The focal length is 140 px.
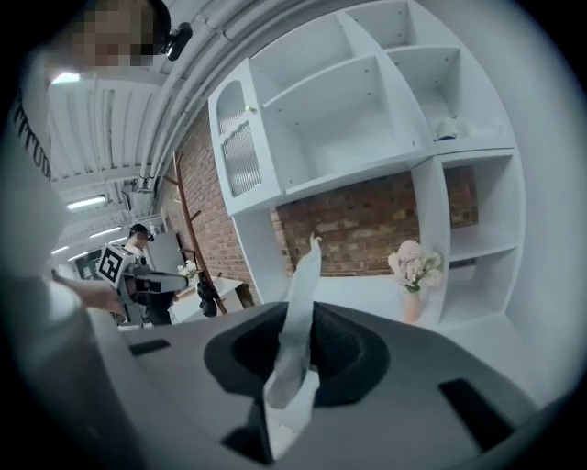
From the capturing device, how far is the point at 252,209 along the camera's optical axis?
1.922ft

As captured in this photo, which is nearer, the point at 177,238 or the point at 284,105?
the point at 284,105

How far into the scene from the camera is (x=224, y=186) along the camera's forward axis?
0.520m

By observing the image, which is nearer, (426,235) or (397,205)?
(426,235)

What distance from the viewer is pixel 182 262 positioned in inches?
70.68

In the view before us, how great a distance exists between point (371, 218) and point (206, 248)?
5.351 ft

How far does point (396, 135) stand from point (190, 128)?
1.931 meters

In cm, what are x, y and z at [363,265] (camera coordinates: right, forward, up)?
(32.4, 66.1, -16.2)

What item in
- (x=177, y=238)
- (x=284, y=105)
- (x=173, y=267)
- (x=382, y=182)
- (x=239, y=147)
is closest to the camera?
(x=284, y=105)

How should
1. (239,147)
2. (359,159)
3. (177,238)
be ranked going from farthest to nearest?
1. (177,238)
2. (359,159)
3. (239,147)

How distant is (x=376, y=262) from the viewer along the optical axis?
0.626m

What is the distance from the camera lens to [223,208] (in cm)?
107.3

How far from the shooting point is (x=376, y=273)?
2.095 ft

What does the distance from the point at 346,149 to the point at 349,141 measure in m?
0.034

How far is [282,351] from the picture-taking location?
8.3cm

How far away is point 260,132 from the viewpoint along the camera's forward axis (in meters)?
0.377

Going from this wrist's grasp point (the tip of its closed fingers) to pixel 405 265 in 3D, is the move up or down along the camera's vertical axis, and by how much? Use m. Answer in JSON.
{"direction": "down", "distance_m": 0.026}

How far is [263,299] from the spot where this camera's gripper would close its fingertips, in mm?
612

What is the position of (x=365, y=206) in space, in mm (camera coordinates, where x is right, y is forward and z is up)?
(297, 588, 126)

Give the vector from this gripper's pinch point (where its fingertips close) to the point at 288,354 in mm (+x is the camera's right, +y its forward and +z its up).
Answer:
(-1, -25, -35)

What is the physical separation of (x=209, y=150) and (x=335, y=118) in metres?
1.114

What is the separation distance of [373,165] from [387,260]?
1.612ft

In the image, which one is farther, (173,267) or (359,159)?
(173,267)

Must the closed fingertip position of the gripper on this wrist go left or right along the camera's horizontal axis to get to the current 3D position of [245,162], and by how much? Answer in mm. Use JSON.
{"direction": "left", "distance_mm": 188}

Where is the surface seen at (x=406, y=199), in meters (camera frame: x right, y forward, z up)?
(0.455, 0.498, 0.146)

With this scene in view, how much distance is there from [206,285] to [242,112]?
0.818 metres

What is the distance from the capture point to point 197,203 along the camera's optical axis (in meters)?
1.274
